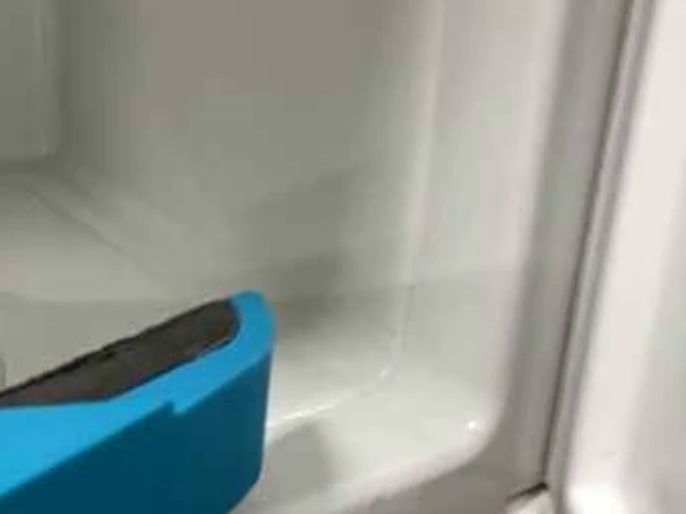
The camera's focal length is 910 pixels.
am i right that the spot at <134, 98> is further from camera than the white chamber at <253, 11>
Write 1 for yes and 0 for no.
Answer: 1
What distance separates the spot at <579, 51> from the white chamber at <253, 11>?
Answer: 0.114 m
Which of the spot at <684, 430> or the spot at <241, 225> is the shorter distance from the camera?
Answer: the spot at <684, 430>
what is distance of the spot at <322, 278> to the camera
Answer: 0.266 m
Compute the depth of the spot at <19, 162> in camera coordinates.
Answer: 0.407 m
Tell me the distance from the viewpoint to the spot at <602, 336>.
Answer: 0.187 m
